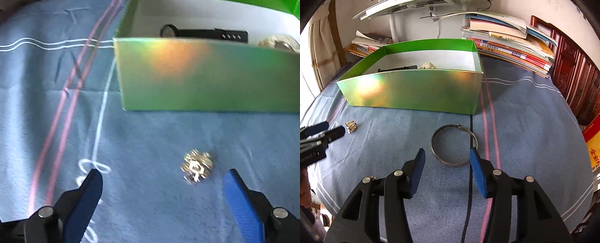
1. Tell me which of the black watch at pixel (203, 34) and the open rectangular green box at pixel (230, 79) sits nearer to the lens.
The open rectangular green box
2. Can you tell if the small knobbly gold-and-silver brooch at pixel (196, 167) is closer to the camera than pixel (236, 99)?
Yes
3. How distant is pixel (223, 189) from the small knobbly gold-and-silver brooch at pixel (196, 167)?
27 mm
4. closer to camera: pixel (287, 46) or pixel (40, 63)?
Pixel (287, 46)
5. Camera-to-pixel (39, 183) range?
141 mm
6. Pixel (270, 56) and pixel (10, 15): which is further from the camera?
Pixel (10, 15)
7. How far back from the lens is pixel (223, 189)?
139 mm
